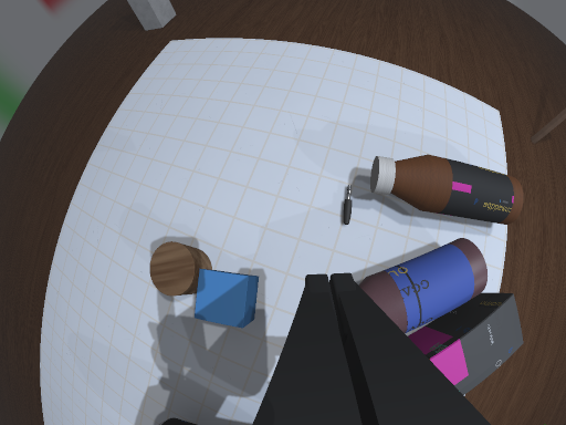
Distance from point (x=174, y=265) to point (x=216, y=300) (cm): 4.3 centimeters
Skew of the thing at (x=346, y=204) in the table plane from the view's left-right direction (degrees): 81 degrees
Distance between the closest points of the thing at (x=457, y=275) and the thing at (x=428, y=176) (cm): 2.0 centimeters
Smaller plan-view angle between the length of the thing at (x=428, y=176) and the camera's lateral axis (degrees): 9 degrees
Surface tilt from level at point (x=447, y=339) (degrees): 89 degrees
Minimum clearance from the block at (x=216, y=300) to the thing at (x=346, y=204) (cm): 8.2 centimeters
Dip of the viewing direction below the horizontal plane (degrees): 74 degrees
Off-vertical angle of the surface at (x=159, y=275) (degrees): 90 degrees
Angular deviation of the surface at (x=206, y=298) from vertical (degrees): 90 degrees
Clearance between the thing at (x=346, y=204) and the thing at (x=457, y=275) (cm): 4.7 centimeters
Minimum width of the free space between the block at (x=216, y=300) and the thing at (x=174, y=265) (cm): 0.5 centimeters
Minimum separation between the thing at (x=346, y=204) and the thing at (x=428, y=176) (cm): 1.6 centimeters
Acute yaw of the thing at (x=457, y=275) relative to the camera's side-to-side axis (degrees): 16 degrees
